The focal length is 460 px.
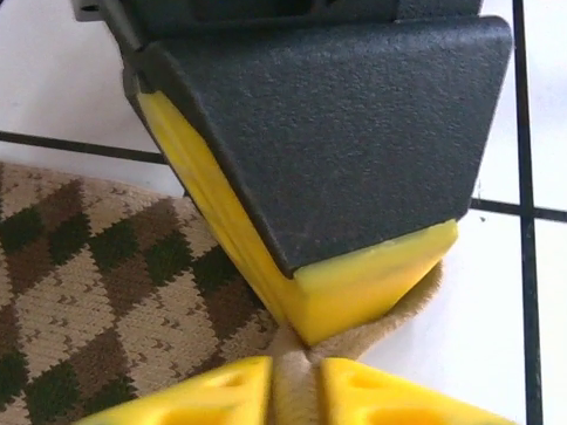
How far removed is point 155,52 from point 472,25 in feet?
0.169

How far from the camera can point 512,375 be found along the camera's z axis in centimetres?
11.5

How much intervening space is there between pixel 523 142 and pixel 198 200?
0.105 metres

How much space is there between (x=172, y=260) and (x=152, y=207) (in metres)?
0.019

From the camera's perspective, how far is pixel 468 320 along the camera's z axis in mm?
122

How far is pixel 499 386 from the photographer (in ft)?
0.374

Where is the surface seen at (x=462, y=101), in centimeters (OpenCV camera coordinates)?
(3.0, -1.9, 7.7)

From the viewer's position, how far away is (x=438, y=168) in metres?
0.078

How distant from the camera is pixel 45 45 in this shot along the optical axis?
0.566ft

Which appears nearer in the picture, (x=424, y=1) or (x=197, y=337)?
(x=424, y=1)

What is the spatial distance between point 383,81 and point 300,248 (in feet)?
0.092

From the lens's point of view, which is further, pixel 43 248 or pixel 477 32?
pixel 43 248

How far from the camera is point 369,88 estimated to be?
0.225ft

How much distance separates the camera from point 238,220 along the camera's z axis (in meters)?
0.082

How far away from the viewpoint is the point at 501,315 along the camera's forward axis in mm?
122

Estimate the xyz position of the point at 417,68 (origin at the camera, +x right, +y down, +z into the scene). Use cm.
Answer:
(2.1, -2.2, 7.1)

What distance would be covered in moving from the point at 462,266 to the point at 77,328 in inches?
4.18

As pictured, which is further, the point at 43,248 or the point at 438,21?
the point at 43,248

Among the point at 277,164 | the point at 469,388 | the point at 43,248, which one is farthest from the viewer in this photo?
the point at 43,248

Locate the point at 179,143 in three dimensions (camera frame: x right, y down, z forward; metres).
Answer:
(-0.019, -0.013, 0.085)

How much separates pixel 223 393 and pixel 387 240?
0.120 feet

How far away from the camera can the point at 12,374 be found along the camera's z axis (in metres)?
0.120

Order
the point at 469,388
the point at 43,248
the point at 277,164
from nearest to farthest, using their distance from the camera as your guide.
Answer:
the point at 277,164 < the point at 469,388 < the point at 43,248
